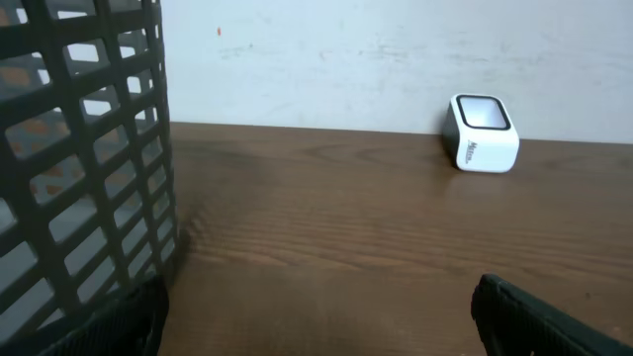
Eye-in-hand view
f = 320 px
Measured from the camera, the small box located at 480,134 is 18 inches away.
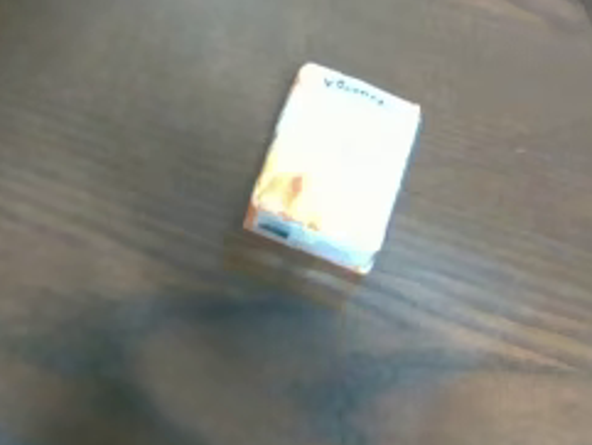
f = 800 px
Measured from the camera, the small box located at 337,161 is 12 inches away.
